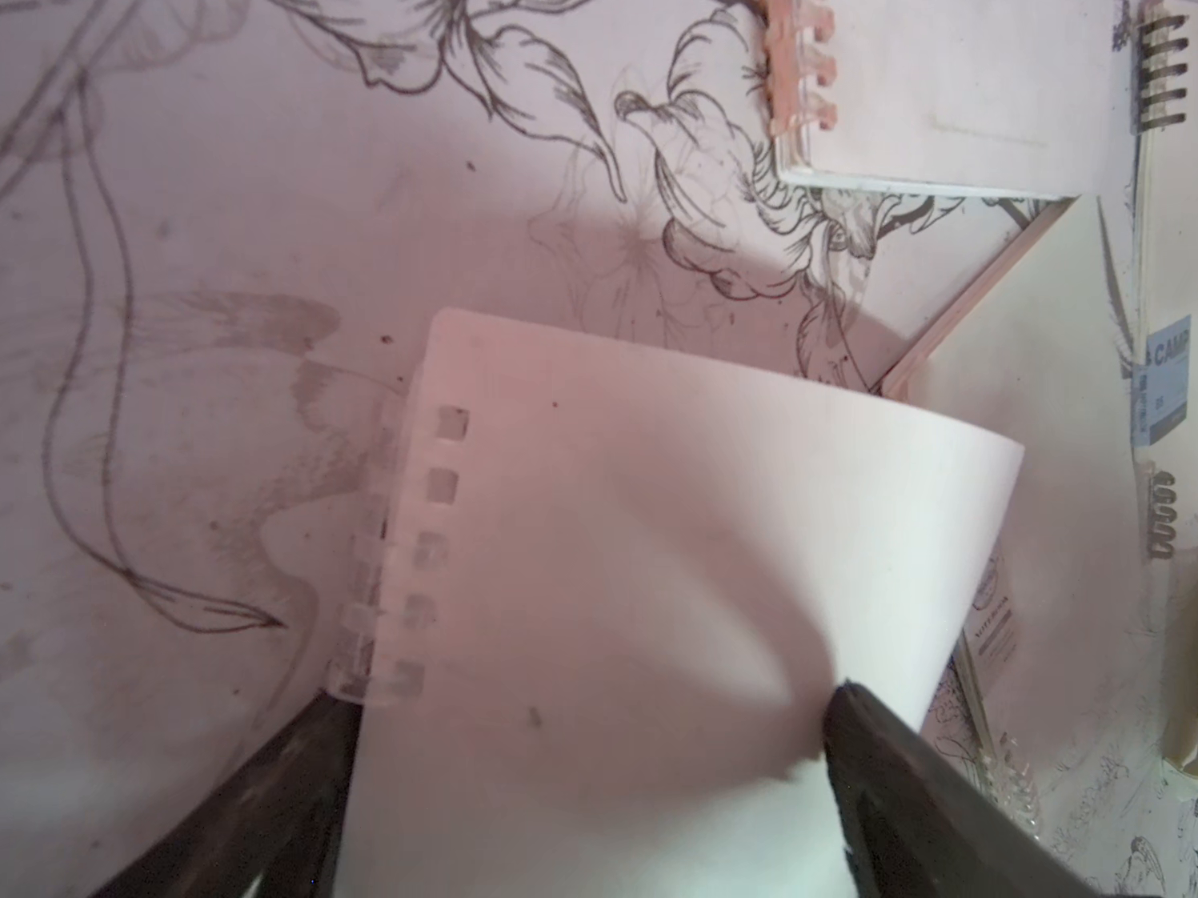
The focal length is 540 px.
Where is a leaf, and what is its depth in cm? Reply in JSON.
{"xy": [525, 69], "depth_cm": 10.3}
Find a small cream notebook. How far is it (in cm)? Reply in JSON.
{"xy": [941, 55], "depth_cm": 15.5}
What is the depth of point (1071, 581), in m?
0.243
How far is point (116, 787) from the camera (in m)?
0.080
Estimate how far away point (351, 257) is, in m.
0.091
